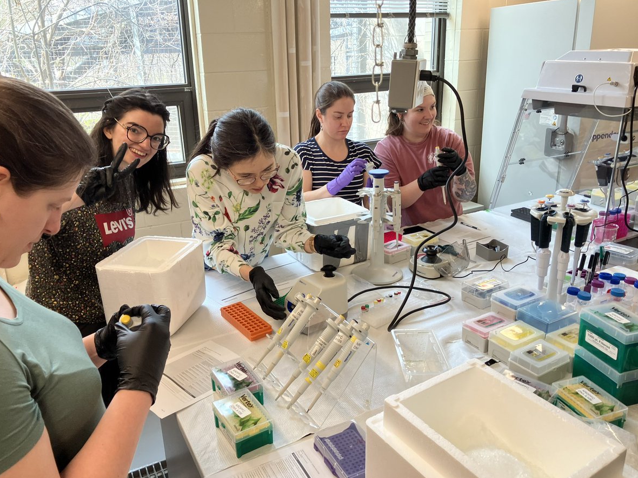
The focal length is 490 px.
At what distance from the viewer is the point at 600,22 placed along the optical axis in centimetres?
264

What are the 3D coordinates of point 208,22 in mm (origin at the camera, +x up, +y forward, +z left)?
(1065, 2408, 542)

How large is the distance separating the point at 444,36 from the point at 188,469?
311 cm

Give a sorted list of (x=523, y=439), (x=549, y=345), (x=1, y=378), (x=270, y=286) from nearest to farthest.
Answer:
1. (x=1, y=378)
2. (x=523, y=439)
3. (x=549, y=345)
4. (x=270, y=286)

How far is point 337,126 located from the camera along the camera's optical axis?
7.27ft

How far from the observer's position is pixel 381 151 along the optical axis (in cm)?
241

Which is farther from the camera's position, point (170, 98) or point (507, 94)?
point (507, 94)

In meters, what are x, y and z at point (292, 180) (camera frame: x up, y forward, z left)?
(0.20, 1.64, 0.09)

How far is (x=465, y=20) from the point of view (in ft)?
10.3

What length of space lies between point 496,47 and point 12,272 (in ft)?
9.90

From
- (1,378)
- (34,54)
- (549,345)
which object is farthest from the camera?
(34,54)

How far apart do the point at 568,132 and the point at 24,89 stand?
6.53ft

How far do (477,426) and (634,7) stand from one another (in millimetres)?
2965

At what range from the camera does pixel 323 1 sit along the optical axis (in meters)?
2.64

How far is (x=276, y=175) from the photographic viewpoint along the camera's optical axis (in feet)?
5.29

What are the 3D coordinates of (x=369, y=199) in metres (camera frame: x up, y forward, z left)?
(0.13, 1.55, -0.16)

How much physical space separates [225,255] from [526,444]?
40.0 inches

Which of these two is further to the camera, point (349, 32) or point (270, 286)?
point (349, 32)

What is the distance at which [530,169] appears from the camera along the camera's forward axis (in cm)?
213

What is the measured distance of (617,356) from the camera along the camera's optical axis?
946 mm

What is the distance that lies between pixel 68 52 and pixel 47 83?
177 millimetres

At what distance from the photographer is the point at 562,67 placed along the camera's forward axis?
70.9 inches

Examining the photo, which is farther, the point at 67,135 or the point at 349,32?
the point at 349,32
